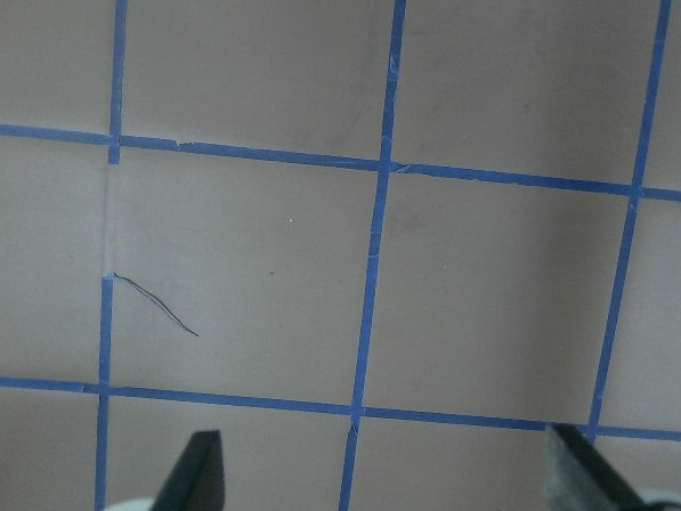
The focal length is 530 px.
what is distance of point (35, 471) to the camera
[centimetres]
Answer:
Looks like 52.8 centimetres.
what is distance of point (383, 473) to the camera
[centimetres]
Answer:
Looks like 53.7 centimetres.
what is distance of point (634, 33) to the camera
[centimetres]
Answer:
Looks like 47.4 centimetres.
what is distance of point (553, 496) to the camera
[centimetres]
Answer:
Looks like 14.0 centimetres.
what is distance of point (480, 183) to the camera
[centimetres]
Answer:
Looks like 49.3 centimetres.
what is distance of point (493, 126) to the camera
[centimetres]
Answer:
Looks like 48.5 centimetres.
